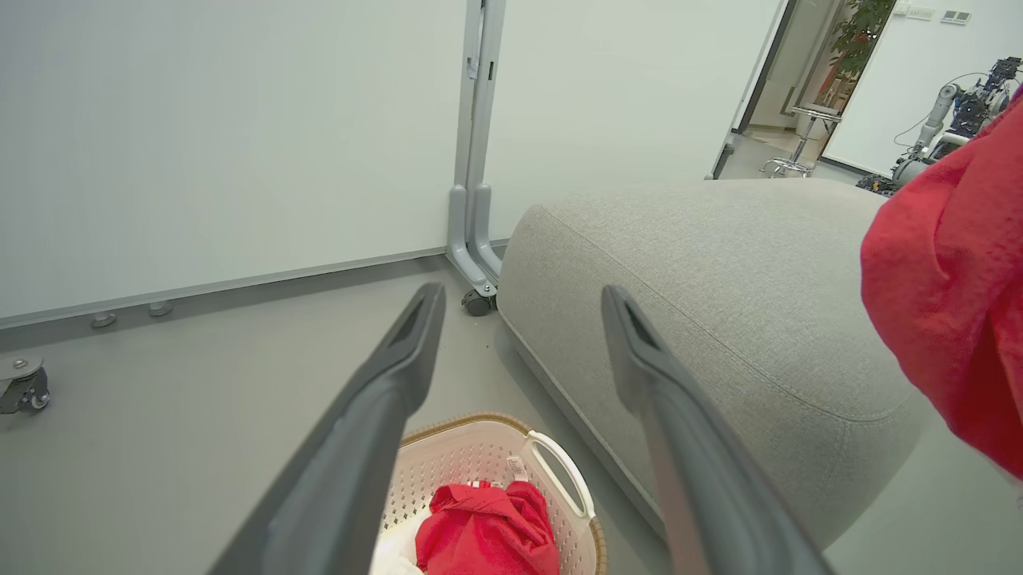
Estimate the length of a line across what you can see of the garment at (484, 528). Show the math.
Physical size ≈ 14.8 cm
Opposite edges: (420, 528), (551, 528)
Apparent size = 551 − 420 = 131 px
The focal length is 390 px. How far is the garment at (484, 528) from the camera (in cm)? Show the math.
Distance from the camera = focal length × physical size ÷ apparent size = 390 × 14.8 ÷ 131 = 44.1 cm
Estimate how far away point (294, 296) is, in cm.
84.0
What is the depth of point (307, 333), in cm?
75.3
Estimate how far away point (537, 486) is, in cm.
47.1
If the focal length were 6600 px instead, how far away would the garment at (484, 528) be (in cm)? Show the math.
Distance from the camera = focal length × physical size ÷ apparent size = 6600 × 14.8 ÷ 131 = 745.6 cm
